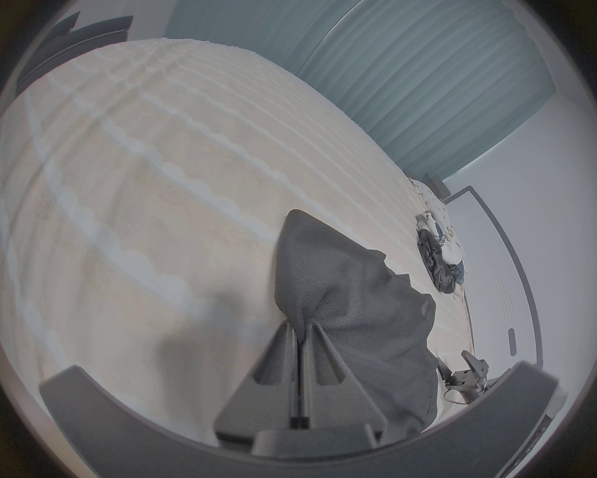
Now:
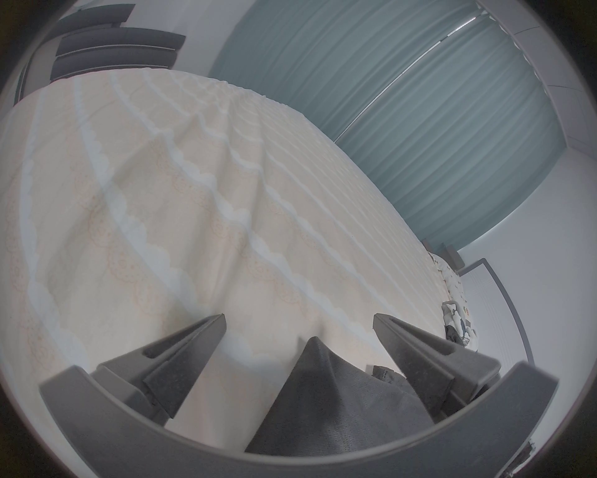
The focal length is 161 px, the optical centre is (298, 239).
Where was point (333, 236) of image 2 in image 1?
[223, 98]
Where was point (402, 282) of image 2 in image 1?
[332, 153]
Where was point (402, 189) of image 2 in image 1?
[375, 116]
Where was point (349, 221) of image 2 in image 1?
[258, 99]
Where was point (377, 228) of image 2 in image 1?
[308, 117]
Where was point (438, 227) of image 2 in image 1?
[419, 155]
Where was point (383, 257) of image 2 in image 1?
[303, 129]
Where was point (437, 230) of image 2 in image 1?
[418, 158]
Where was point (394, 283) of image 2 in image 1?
[313, 146]
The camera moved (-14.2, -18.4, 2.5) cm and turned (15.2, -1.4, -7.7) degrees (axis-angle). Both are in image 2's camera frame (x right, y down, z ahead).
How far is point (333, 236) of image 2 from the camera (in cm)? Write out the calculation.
Same point in image 1: (223, 98)
Lens distortion: too large to triangulate
Estimated depth ~ 23.3 cm
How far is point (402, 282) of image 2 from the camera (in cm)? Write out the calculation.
Same point in image 1: (332, 153)
Lens distortion: too large to triangulate
Estimated depth ~ 33.0 cm
